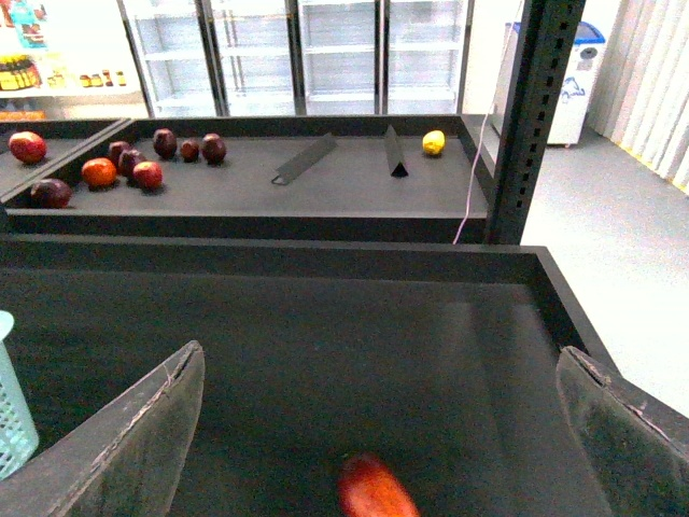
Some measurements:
Distance from camera to point (166, 127) minus distance to point (431, 472): what is it? Measure in centimetres.
107.0
How far is point (540, 16) from point (187, 386)? Measure in centimetres.
73.1
What distance is point (82, 199) from the camera at? Measure in centimetres.
116.9
Compare the depth of point (540, 16) and point (257, 461). Which is farther?
point (540, 16)
between point (271, 198) and point (187, 386) which is further from camera
point (271, 198)
Say how far point (431, 472) is from point (82, 199). Measure in centimetres.
114.1
